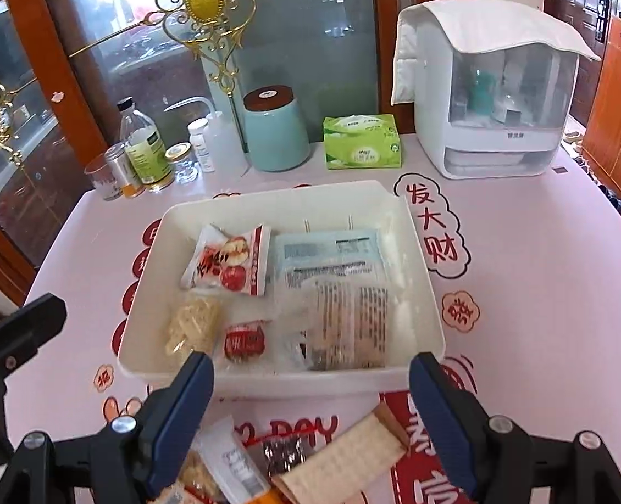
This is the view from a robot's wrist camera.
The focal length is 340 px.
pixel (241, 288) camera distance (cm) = 39.9
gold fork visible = false
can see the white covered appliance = true
